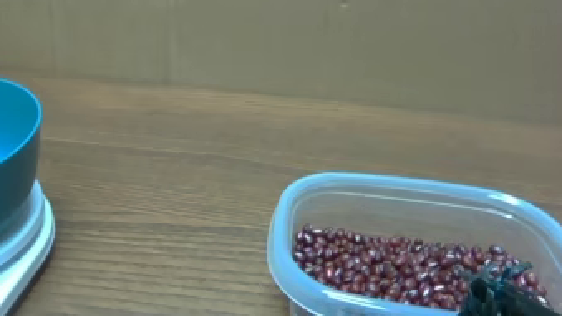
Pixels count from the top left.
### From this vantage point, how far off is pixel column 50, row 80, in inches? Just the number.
24.5

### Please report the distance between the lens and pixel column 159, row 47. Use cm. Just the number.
61.1

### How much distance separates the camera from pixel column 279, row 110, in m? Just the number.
0.595

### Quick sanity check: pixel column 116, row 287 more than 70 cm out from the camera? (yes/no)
no

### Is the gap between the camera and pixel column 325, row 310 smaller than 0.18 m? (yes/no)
no

